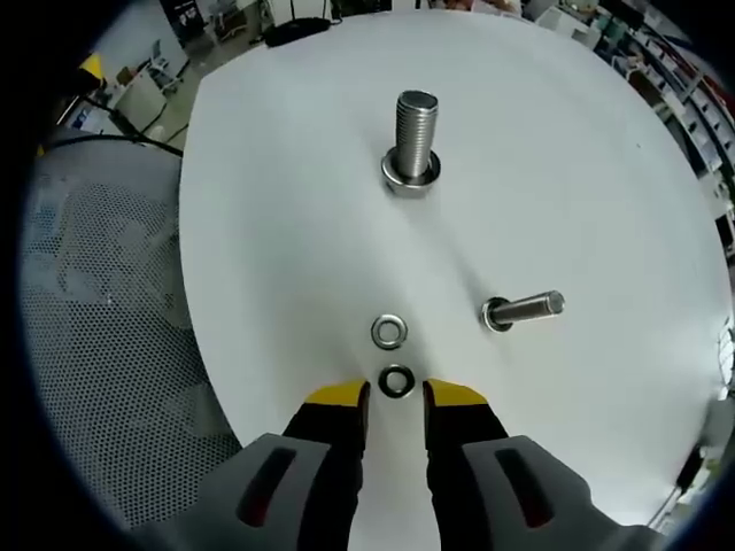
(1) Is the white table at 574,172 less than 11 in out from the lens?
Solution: yes
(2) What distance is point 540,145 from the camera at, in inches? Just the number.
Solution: 6.5
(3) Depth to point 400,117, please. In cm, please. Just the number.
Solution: 9.6
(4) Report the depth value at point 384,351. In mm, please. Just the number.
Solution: 130
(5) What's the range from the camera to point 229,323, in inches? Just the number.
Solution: 5.3
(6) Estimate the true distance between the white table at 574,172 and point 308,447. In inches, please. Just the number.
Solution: 10.6
